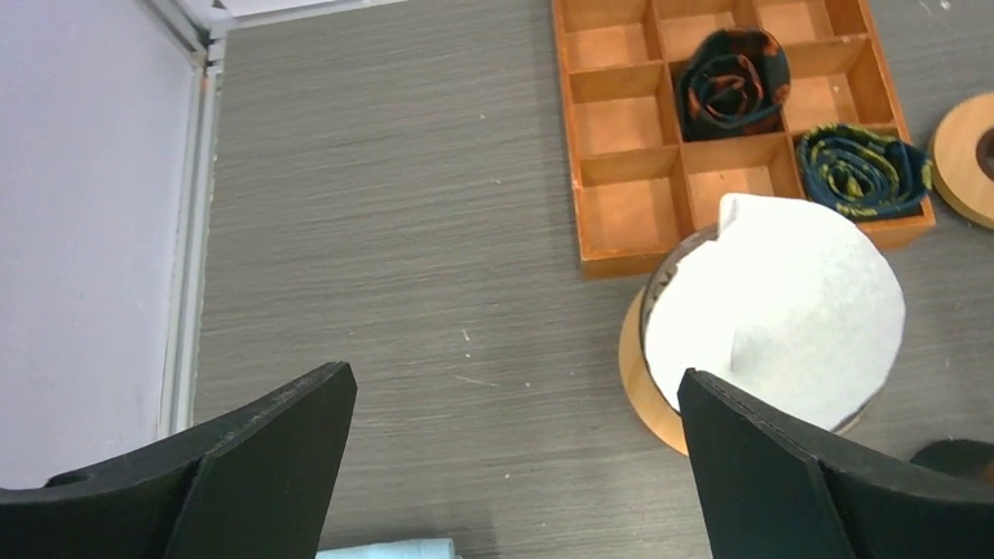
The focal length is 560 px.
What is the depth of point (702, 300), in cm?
24.3
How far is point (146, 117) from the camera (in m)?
0.550
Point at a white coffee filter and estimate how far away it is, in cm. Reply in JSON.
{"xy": [776, 325], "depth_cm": 24.5}
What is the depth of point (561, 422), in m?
0.441
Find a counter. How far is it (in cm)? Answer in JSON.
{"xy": [402, 233], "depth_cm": 50.4}
